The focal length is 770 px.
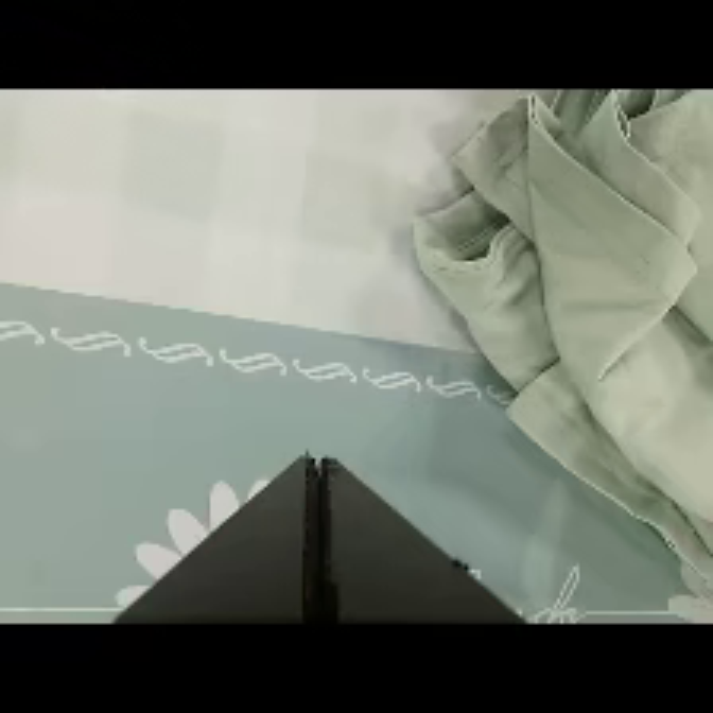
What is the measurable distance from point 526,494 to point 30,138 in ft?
0.946

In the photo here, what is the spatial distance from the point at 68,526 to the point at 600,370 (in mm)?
251

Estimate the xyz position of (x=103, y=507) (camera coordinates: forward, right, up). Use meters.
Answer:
(0.322, -0.096, -0.059)

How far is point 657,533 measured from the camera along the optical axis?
1.429ft

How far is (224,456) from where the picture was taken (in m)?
0.339

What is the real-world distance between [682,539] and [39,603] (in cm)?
34.7

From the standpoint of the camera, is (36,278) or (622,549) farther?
(622,549)

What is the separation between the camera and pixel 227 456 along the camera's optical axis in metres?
0.340

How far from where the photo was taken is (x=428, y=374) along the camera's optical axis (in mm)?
374

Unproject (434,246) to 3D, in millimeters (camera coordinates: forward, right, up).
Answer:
(366, 49, 59)

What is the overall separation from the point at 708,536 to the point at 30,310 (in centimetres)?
38.9

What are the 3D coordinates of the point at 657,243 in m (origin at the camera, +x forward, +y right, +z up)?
(0.334, 0.142, 0.055)

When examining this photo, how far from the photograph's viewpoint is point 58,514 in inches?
12.43

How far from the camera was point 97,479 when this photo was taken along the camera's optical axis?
320 millimetres

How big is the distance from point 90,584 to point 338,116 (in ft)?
0.761

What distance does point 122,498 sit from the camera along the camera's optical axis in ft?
1.065

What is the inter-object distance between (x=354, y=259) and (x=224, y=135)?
80 mm

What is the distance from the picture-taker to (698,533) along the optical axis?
0.446 metres

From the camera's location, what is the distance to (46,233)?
1.002 feet
